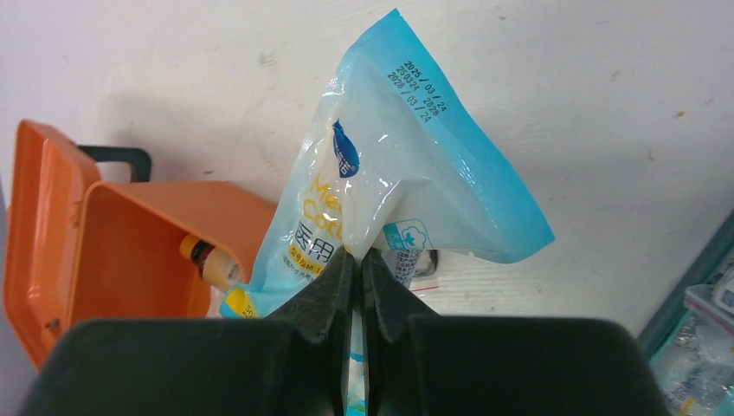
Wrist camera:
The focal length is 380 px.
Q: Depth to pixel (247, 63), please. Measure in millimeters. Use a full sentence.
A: As far as I can tell, pixel (247, 63) is 358 millimetres from the camera.
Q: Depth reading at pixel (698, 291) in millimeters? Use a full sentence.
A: The estimated depth of pixel (698, 291) from the camera is 216 millimetres.
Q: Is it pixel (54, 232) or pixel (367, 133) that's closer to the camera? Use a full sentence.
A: Looking at pixel (54, 232) and pixel (367, 133), what sits nearer the lens is pixel (367, 133).
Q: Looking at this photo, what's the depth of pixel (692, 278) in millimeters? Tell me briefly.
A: From the lens, pixel (692, 278) is about 226 millimetres away.
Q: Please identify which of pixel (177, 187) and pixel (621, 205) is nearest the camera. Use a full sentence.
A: In the comparison between pixel (177, 187) and pixel (621, 205), the closer to the camera is pixel (621, 205).
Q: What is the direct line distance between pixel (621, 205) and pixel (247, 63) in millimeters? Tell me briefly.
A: The 3D distance between pixel (621, 205) and pixel (247, 63) comes to 335 millimetres.
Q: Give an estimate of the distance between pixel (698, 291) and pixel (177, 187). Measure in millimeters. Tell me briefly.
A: The distance from pixel (698, 291) to pixel (177, 187) is 359 millimetres.
